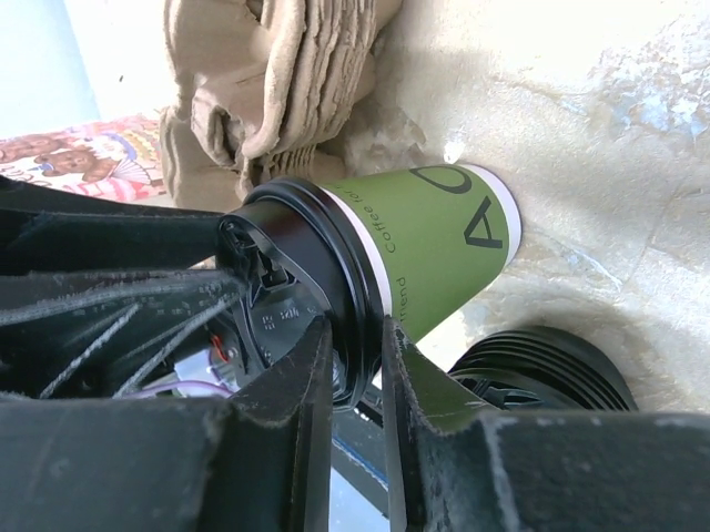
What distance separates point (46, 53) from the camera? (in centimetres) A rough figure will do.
61 cm
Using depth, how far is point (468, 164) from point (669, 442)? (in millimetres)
201 mm
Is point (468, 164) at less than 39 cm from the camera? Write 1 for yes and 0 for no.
1
